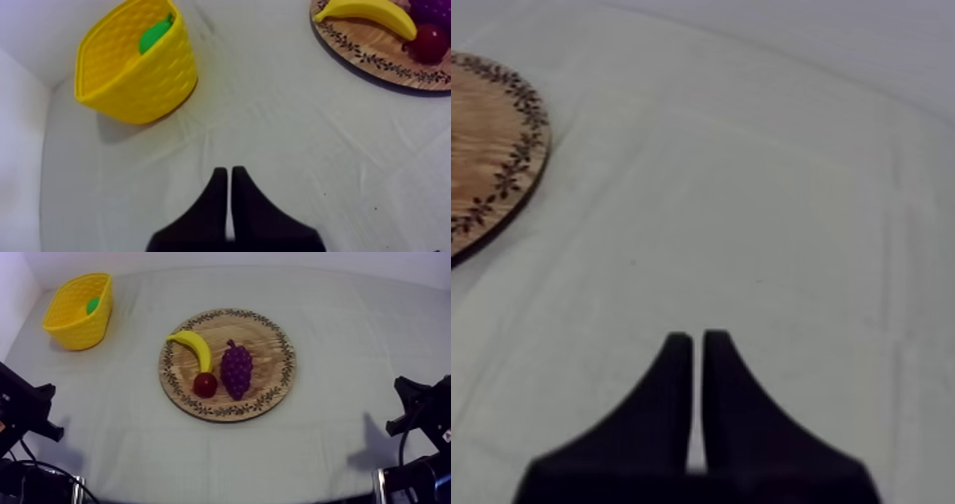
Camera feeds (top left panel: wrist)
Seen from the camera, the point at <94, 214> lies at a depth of 15.0 inches.
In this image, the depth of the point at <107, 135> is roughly 18.0 inches.
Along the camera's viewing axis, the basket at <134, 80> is 12.7 inches out.
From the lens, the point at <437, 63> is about 9.9 inches away.
